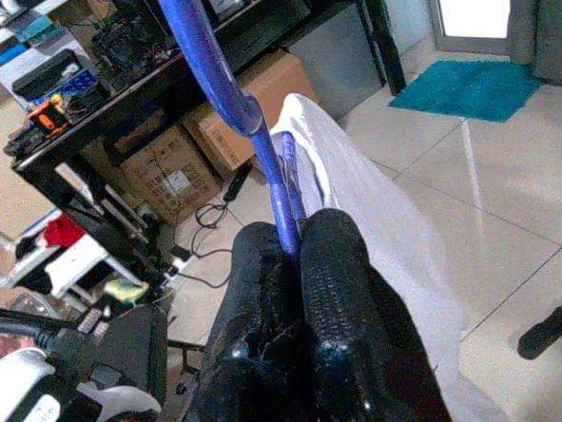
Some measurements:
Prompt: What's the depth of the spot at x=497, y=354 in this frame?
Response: Around 86.6 cm

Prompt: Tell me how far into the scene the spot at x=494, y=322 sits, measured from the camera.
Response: Around 91.2 cm

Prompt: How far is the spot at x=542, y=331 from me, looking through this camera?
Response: Around 84.4 cm

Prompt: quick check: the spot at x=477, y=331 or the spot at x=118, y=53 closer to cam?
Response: The spot at x=477, y=331

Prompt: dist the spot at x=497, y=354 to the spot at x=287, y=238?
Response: Around 97.4 cm

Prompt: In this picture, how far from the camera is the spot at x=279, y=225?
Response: Around 8.4 cm

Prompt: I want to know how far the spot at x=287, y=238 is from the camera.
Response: Around 7.9 cm

